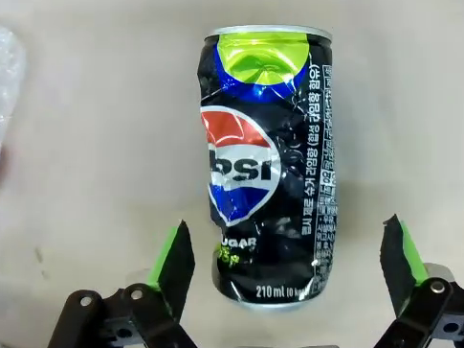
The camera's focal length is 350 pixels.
Question: what depth is the can seen at <264, 76> at
Tell me briefly.
Answer: About 11.3 cm.

Question: Would the can seen at <264, 76> make it through a 8.8 cm-wide passage?
Answer: yes

